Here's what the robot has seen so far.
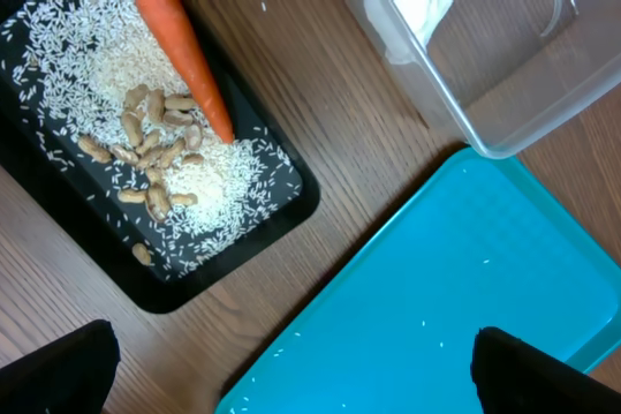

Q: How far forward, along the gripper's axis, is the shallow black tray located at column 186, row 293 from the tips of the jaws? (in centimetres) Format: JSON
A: {"estimate_cm": 20.9}
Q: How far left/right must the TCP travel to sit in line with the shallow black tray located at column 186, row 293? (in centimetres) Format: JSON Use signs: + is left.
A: {"left_cm": 10.3}
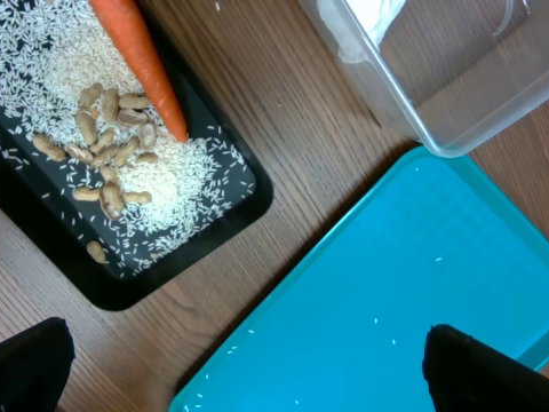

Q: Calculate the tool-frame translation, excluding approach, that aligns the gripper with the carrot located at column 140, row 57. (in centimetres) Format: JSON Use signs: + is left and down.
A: {"left_cm": 8.3, "down_cm": -5.0}
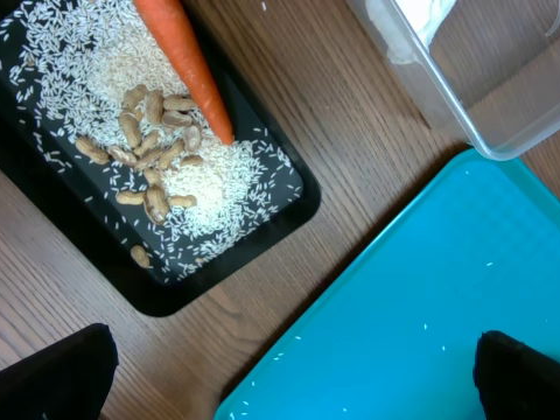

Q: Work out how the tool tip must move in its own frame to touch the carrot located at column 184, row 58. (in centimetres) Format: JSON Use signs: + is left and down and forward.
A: {"left_cm": 8.3, "down_cm": -5.0, "forward_cm": 23.4}
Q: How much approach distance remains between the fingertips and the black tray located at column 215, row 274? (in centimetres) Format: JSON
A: {"estimate_cm": 21.7}
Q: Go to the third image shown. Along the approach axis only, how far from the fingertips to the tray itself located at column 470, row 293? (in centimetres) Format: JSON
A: {"estimate_cm": 24.3}
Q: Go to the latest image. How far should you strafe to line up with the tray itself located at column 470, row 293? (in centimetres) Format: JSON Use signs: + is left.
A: {"left_cm": -18.1}
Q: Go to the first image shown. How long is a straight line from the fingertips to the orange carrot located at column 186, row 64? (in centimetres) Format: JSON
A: {"estimate_cm": 25.2}
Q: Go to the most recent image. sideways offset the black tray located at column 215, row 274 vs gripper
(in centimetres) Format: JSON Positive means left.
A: {"left_cm": 7.5}
